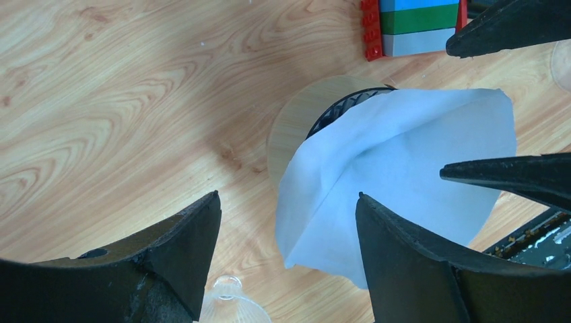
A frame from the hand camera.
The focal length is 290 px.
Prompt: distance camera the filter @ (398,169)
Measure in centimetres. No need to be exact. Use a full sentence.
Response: The z-distance from the camera to the filter @ (398,169) is 15 centimetres.

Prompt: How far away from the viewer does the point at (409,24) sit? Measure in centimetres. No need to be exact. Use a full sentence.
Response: The point at (409,24) lies at roughly 26 centimetres from the camera.

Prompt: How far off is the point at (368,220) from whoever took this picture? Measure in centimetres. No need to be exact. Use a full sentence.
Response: The distance between the lens and the point at (368,220) is 12 centimetres.

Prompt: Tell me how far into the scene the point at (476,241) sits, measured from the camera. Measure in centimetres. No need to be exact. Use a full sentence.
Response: Seen from the camera, the point at (476,241) lies at a depth of 39 centimetres.

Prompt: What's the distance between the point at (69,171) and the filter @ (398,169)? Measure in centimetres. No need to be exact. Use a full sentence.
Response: The Euclidean distance from the point at (69,171) to the filter @ (398,169) measures 31 centimetres.

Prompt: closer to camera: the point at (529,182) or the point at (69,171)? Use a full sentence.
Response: For the point at (529,182) versus the point at (69,171), closer to the camera is the point at (529,182).

